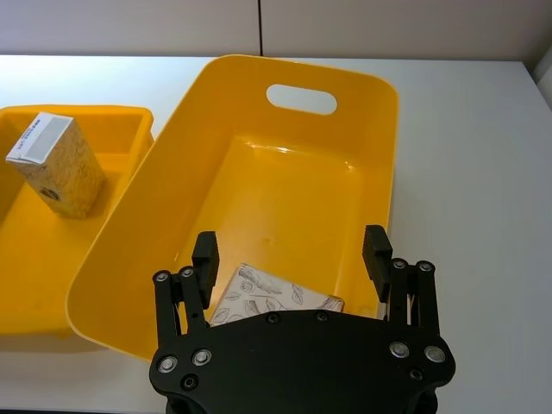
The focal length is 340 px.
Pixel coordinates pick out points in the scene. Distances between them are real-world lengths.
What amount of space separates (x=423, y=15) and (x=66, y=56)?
0.553m

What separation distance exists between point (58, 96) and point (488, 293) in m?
0.627

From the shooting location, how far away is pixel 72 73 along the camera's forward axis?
52.5 cm

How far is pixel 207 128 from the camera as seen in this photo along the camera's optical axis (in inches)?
15.40

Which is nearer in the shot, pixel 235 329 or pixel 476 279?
pixel 235 329

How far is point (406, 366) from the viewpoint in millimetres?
101

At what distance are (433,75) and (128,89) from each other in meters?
0.488

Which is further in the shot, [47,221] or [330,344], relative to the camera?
[47,221]

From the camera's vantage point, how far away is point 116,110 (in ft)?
1.269

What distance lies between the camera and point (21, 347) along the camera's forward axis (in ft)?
1.032

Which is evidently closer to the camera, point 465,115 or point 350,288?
point 350,288

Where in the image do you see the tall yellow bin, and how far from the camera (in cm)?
(341, 129), 41.6 cm

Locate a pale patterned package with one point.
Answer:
(269, 296)

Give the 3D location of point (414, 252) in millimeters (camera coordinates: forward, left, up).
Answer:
(389, -157, -53)

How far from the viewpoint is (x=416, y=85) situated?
0.542 m

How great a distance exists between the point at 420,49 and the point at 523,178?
0.240 metres

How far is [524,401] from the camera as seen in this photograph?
0.316m

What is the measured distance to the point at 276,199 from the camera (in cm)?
41.4

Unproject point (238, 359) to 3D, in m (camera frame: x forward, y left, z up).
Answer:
(0.106, 0.012, -0.048)
